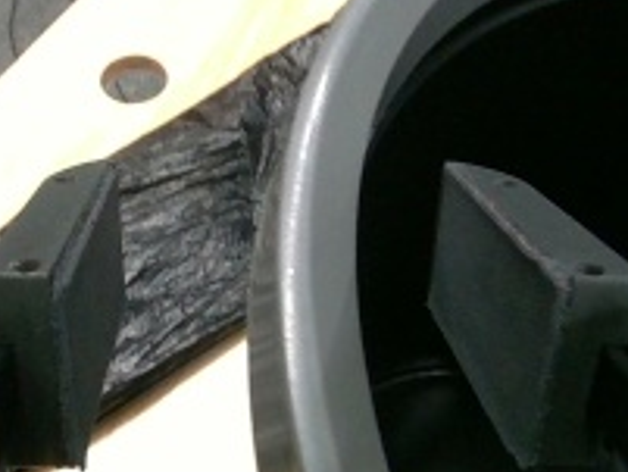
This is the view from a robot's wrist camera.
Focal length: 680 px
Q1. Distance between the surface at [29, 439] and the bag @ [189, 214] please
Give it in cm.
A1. 32.8 cm

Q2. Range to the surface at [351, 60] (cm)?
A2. 10.7 cm from the camera.

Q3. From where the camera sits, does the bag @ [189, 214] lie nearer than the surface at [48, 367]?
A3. No

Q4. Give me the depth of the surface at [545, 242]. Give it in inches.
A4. About 3.4 in from the camera.

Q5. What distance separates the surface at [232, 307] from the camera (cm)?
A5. Looks like 38.6 cm.

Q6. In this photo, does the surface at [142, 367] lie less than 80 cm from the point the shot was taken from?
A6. Yes

